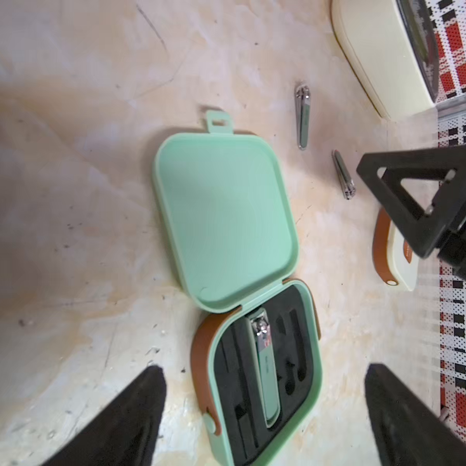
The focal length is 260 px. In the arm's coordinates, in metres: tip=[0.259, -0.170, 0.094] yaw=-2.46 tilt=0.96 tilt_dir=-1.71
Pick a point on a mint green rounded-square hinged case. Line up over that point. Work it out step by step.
Mint green rounded-square hinged case: at (227, 218)
Spot straight below the gripper: (162, 338)
Gap right in the picture: about 0.040 m
Gap up in the picture: about 0.069 m
Picture right, in the arm's axes = (cos(yaw), sin(yaw)) = (cos(-2.46), sin(-2.46)) = (-0.777, -0.630)
Picture up, in the arm's axes = (-sin(yaw), cos(yaw)) = (0.630, -0.777)
Move = gap right * picture right + gap up * picture up = 0.040 * (-0.777, -0.630) + 0.069 * (0.630, -0.777) = (0.012, -0.079) m
Target = tip + move = (0.259, -0.170) + (0.012, -0.079) = (0.271, -0.249) m
Length of the move = sqrt(0.012^2 + (-0.079)^2) = 0.080 m
Lined up already (within 0.02 m)? 0.080 >= 0.02, so no
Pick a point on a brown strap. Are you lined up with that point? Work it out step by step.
Brown strap: at (381, 247)
Spot straight below the gripper: (162, 338)
Gap right in the picture: about 0.292 m
Gap up in the picture: about 0.060 m
Picture right, in the arm's axes = (cos(yaw), sin(yaw)) = (cos(-2.46), sin(-2.46)) = (-0.777, -0.630)
Picture up, in the arm's axes = (-sin(yaw), cos(yaw)) = (0.630, -0.777)
Move = gap right * picture right + gap up * picture up = 0.292 * (-0.777, -0.630) + 0.060 * (0.630, -0.777) = (-0.189, -0.231) m
Target = tip + move = (0.259, -0.170) + (-0.189, -0.231) = (0.070, -0.401) m
Length of the move = sqrt((-0.189)^2 + (-0.231)^2) = 0.298 m
Lined up (within 0.02 m)? 0.298 >= 0.02, so no
